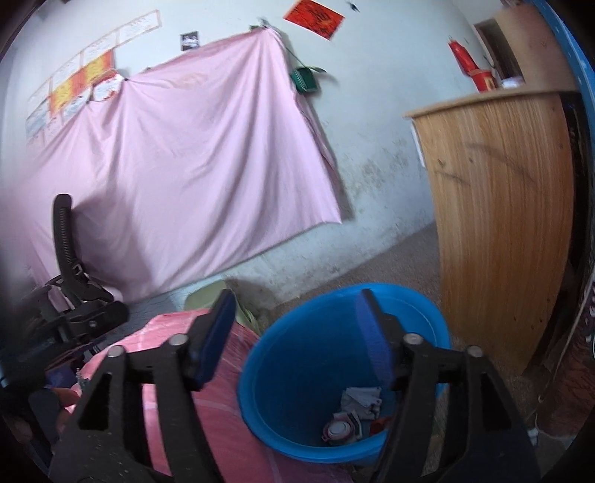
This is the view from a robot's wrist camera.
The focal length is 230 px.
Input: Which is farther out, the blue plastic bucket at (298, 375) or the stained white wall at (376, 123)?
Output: The stained white wall is further.
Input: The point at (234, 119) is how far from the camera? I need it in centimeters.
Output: About 95.7 centimeters.
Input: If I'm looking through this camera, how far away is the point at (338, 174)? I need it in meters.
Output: The point at (338, 174) sits about 1.196 meters away.
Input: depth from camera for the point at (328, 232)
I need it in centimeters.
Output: That's 124.5 centimeters.
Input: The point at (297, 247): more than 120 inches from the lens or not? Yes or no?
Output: no
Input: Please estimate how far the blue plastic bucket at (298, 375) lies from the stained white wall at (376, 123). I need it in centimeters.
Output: It comes to 135.7 centimeters.
